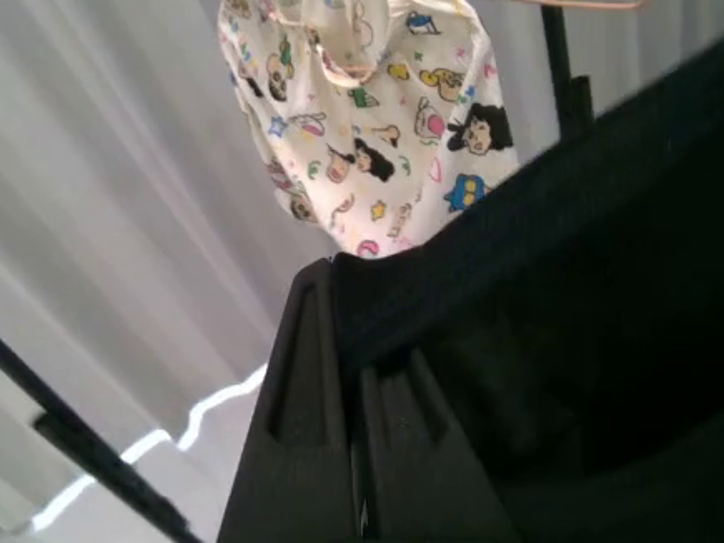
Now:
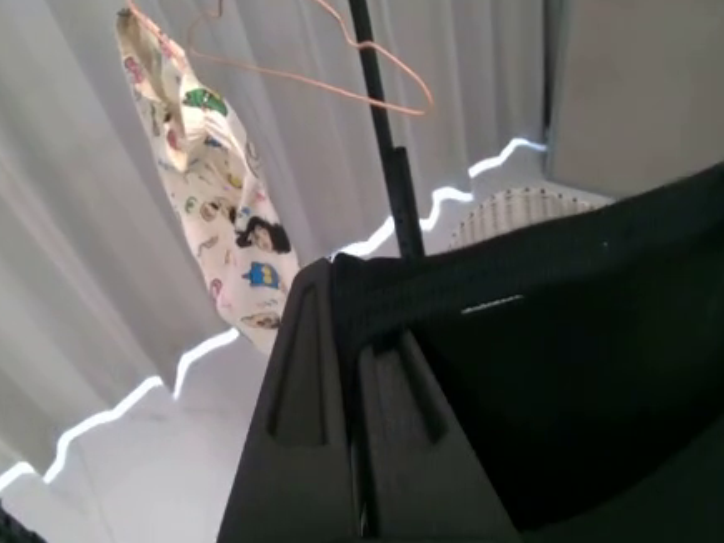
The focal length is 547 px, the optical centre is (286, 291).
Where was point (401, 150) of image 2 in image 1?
[582, 83]
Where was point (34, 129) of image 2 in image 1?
[171, 99]
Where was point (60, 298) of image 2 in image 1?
[195, 271]
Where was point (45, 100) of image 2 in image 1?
[182, 70]
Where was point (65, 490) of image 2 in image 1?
[199, 459]
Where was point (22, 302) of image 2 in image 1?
[160, 273]
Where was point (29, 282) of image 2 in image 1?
[166, 253]
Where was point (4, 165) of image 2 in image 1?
[143, 137]
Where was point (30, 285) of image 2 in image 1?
[167, 257]
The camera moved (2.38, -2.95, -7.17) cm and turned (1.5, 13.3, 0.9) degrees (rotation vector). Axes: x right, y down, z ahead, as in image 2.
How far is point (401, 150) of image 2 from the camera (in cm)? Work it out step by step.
Match in image 1: (582, 83)
Lens distortion: small
With the camera's turn undone = (582, 83) rotated by (-1.5, -13.3, -0.9) degrees = (429, 113)
Parallax in y = 113 - 150 = -37 px
Pixels from centre = 113 - 291 = -178 px
Depth = (focal length * move down - pixels from centre * move ahead) / parallax = (547 * (-2.95) - (-178) * (-7.17)) / (-37) = (-1613.65 - 1276.26) / (-37) = -2889.91 / (-37) = 78.1 cm
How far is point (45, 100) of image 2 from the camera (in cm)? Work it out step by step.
Match in image 1: (182, 70)
Lens distortion: small
With the camera's turn undone = (182, 70) rotated by (-1.5, -13.3, -0.9) degrees = (40, 73)
Parallax in y = 73 - 100 = -27 px
Pixels from centre = 73 - 291 = -218 px
Depth = (focal length * move down - pixels from centre * move ahead) / parallax = (547 * (-2.95) - (-218) * (-7.17)) / (-27) = (-1613.65 - 1563.06) / (-27) = -3176.71 / (-27) = 117.7 cm
